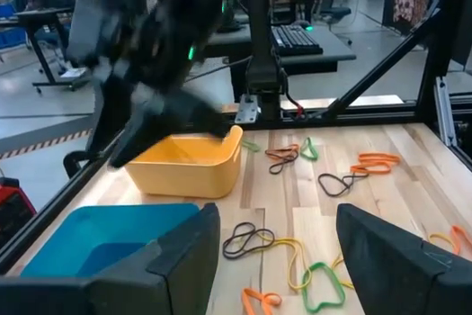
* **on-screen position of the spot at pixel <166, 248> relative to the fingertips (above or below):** below
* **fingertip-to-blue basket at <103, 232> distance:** 40 cm
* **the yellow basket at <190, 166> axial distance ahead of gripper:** 33 cm
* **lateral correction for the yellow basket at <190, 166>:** left
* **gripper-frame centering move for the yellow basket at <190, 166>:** 11 cm to the left and 10 cm down
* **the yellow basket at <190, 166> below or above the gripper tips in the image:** above
